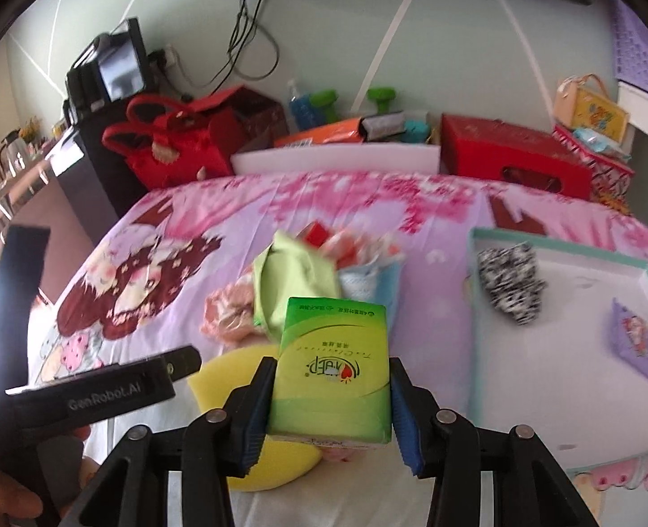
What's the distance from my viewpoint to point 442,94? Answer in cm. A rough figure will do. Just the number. 58
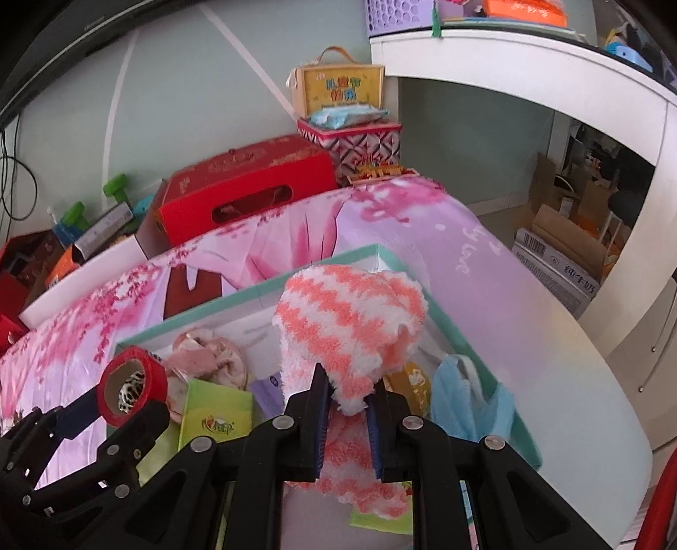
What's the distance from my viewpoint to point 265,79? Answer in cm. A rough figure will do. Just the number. 52
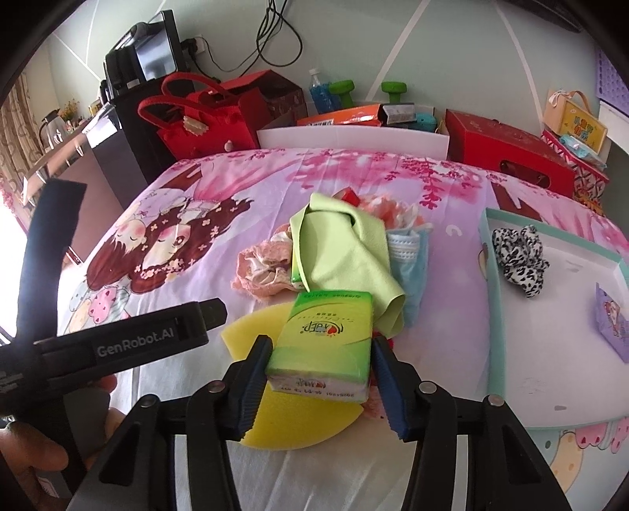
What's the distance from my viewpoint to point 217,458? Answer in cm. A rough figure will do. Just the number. 4
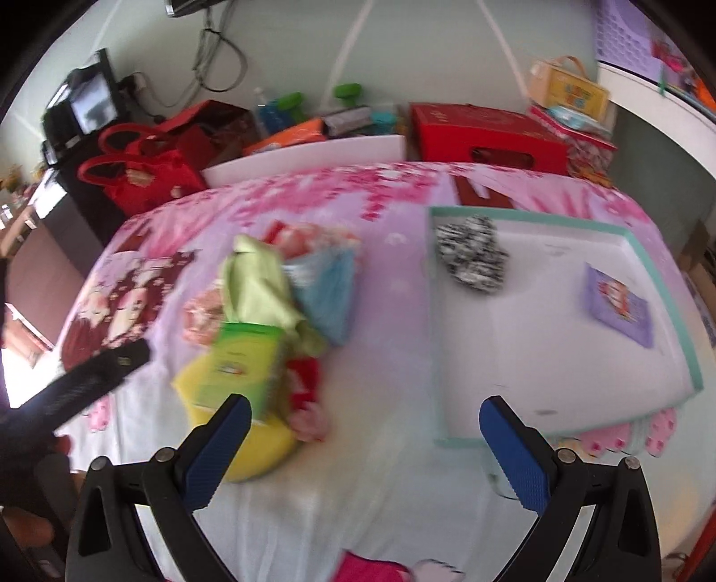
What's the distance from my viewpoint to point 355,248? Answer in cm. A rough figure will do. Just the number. 24
